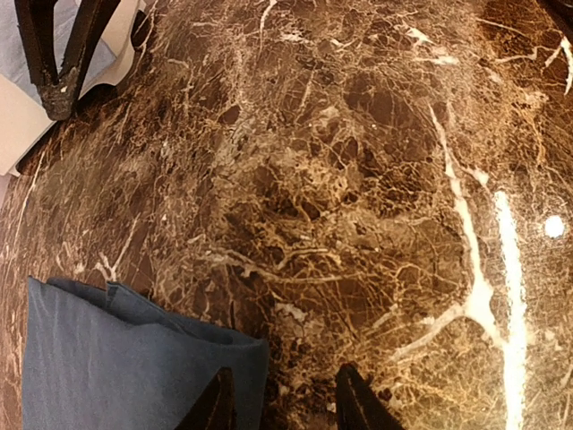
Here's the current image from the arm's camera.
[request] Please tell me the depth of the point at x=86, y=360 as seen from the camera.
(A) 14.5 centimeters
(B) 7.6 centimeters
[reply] (A)
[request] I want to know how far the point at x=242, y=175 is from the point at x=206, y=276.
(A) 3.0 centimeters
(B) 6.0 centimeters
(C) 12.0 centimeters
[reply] (B)
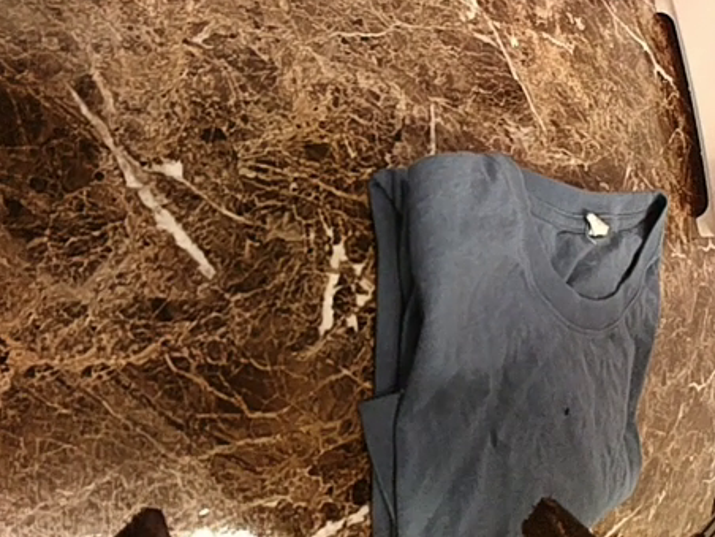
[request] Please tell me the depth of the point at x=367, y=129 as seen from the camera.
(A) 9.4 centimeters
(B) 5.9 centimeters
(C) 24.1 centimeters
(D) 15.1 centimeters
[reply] (C)
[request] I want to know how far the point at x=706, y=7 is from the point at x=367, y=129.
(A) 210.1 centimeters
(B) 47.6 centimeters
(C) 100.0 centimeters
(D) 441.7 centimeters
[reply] (B)
